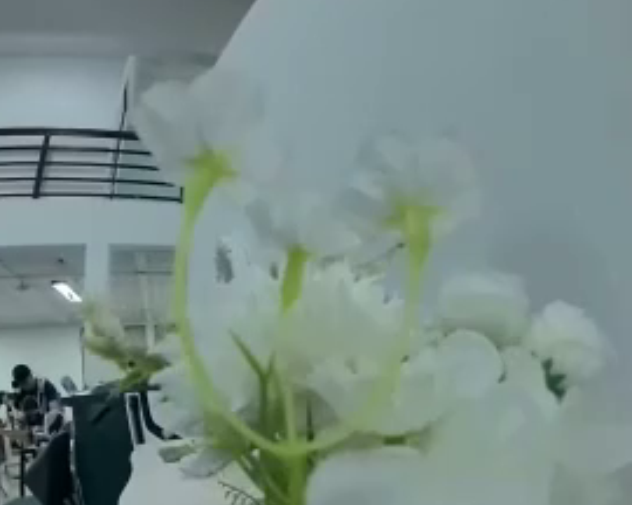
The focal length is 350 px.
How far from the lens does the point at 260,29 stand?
1576mm

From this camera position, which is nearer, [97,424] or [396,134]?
[396,134]

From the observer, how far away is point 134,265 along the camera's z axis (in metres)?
4.26

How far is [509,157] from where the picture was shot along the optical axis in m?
0.35

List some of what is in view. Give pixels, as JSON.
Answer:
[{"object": "white blossoms", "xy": [429, 459]}]

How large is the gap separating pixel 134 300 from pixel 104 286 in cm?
88.1

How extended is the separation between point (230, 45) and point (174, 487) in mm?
2484

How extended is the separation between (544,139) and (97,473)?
224.6cm

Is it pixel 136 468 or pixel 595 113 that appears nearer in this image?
pixel 595 113

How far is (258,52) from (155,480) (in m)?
1.70

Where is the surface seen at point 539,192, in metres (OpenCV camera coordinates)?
(0.214, -0.068, 0.309)

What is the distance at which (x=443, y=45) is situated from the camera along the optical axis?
46.7cm

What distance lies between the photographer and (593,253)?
0.25m

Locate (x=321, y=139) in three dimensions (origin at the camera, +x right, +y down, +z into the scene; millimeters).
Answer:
(9, -255, 808)

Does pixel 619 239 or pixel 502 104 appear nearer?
pixel 619 239

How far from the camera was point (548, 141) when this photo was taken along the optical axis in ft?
1.00

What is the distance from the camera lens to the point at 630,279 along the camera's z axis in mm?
216

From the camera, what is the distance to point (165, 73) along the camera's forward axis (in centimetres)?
474.3
